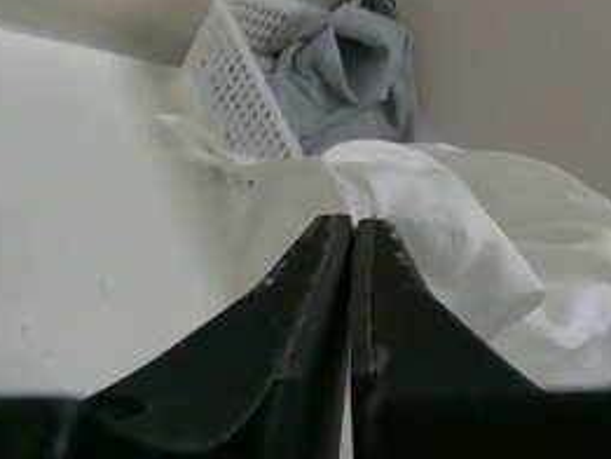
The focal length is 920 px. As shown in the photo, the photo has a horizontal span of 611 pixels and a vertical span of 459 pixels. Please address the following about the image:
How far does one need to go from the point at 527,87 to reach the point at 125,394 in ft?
2.767

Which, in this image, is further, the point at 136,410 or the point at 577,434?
the point at 136,410

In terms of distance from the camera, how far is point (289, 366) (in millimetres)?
89

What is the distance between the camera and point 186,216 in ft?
2.530

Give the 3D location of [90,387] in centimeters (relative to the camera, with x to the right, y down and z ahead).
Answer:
(-13.5, 9.9, 60.4)

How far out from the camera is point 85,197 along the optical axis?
0.701 meters

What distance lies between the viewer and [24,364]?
1.898 ft

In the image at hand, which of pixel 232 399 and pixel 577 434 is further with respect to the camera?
pixel 232 399

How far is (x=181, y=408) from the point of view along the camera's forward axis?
76mm

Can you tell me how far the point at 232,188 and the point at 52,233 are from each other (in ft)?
0.675

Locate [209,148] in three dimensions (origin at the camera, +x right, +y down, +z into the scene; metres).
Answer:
(-0.087, -0.075, 0.841)

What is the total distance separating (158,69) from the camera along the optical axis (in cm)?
86.8

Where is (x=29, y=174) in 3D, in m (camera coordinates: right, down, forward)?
(-0.198, -0.041, 0.672)

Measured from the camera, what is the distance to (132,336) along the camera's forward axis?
25.73 inches

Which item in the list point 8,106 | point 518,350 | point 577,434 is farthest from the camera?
point 8,106

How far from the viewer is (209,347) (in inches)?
3.68

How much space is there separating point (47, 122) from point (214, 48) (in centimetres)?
17.7

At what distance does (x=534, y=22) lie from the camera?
2.859ft

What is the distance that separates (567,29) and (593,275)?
0.657 m

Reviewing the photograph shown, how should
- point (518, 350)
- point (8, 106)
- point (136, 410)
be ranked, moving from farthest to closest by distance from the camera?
1. point (8, 106)
2. point (518, 350)
3. point (136, 410)

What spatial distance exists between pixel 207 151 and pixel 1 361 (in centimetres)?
32.5

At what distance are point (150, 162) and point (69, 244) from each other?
0.140 m
